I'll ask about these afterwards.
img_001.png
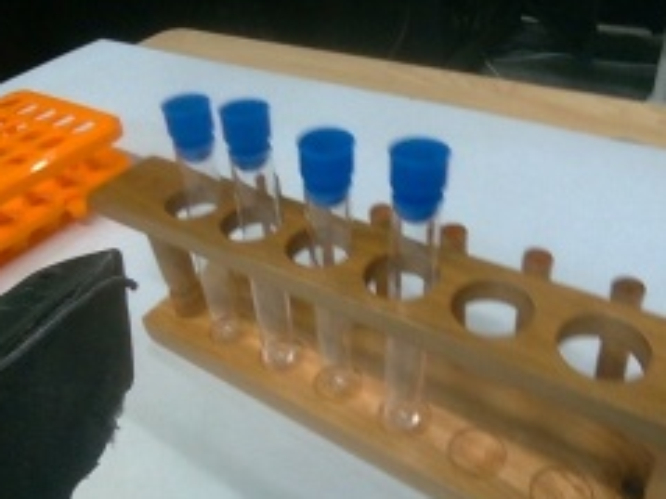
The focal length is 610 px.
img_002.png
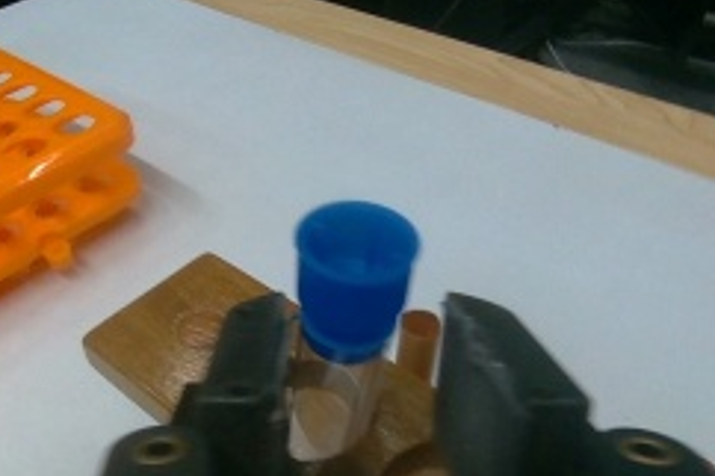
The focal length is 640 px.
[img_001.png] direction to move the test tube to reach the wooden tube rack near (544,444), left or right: right
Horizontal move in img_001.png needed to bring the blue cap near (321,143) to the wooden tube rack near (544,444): right.
